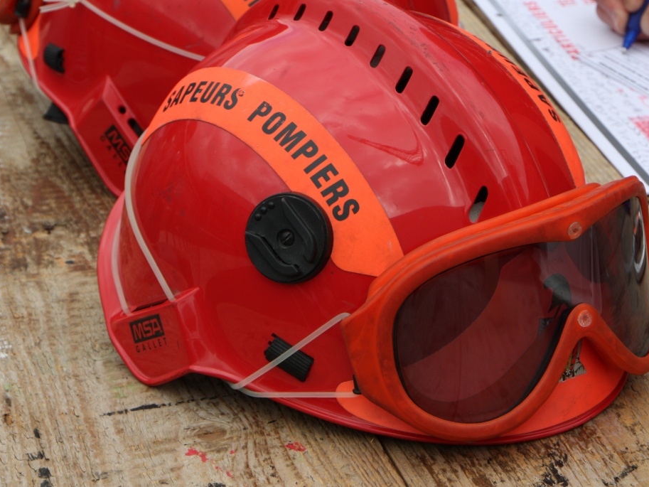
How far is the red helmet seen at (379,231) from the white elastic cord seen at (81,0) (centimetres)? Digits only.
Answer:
34.7
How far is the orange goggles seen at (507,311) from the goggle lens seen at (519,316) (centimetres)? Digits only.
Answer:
0.7
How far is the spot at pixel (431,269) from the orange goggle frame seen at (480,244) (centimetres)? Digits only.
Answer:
2.8
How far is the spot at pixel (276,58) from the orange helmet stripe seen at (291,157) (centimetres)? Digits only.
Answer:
6.9
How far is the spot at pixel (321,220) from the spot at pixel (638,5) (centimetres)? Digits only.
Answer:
49.9
